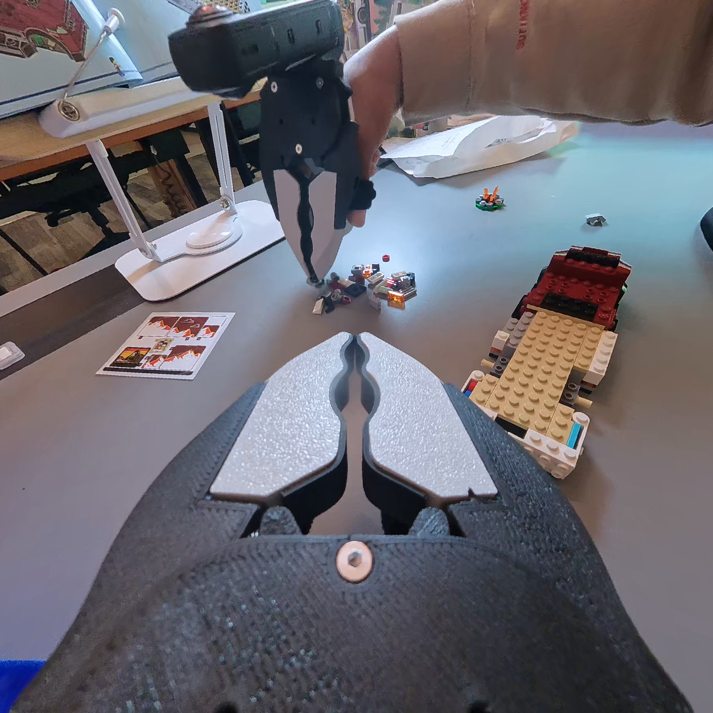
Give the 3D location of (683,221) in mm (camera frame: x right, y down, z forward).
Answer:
(327, -135, 300)

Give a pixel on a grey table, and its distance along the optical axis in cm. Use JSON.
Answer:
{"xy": [116, 463], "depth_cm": 20.2}

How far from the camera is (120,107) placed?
0.24 meters

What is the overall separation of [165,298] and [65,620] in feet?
0.89

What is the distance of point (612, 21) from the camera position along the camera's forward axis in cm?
19.6

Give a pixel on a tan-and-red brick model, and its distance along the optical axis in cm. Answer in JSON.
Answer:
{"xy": [547, 366], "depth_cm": 18.3}

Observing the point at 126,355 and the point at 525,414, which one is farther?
the point at 126,355

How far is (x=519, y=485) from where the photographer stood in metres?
0.07

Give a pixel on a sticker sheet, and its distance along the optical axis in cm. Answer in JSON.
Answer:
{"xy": [166, 343], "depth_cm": 28.0}

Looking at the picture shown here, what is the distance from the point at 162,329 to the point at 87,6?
0.24 m

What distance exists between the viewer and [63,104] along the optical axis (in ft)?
0.70

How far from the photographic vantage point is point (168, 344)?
10.97 inches

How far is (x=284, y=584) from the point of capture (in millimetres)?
47

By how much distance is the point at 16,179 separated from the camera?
1.31 metres

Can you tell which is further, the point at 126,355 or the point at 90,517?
the point at 126,355

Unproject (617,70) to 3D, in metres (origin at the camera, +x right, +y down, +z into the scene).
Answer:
(0.185, -0.203, 0.212)

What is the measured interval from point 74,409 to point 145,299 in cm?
13.9

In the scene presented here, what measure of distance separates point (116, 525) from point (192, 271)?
27.6 cm

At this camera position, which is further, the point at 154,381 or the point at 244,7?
the point at 244,7

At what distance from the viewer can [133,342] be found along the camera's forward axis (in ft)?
0.94
